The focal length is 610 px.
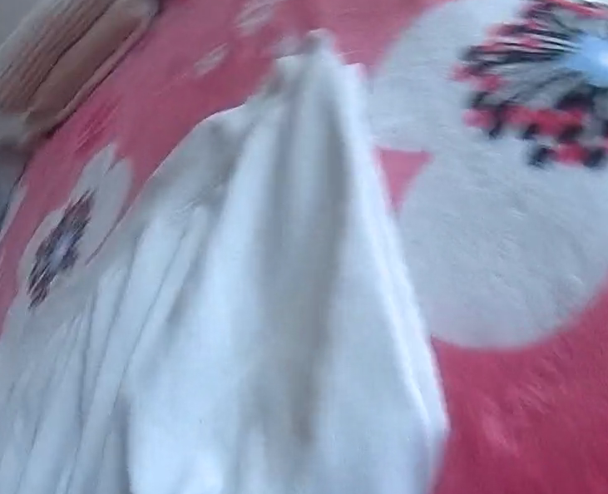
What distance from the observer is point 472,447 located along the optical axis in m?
0.173

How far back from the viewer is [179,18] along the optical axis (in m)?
0.715

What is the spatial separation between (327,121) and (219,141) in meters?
0.110

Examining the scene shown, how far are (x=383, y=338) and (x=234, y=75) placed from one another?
1.076 feet

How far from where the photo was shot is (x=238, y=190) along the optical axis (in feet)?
1.013

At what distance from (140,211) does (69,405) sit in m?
0.140

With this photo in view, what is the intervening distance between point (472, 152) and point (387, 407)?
0.113m

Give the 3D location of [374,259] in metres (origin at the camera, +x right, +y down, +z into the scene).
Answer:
(0.024, 0.004, 0.211)

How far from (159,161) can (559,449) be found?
404 millimetres

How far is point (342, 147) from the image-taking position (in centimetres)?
26.4

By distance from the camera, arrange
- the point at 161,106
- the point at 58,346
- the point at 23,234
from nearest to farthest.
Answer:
1. the point at 58,346
2. the point at 161,106
3. the point at 23,234

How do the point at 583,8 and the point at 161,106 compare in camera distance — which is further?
the point at 161,106

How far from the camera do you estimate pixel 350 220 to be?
0.229m

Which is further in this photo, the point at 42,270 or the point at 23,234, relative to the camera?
the point at 23,234

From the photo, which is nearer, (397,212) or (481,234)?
(481,234)

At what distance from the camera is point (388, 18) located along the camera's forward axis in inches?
13.37

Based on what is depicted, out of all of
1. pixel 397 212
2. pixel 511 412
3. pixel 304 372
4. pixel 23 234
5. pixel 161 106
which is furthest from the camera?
pixel 23 234

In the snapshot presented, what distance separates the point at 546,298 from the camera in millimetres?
183

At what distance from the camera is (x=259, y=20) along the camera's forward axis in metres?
0.488

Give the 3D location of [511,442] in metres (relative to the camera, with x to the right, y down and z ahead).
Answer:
(0.060, 0.056, 0.166)

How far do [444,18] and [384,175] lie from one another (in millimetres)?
102

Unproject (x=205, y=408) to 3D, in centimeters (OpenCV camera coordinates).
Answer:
(-3.9, 6.1, 23.1)

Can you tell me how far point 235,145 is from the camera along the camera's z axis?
359mm
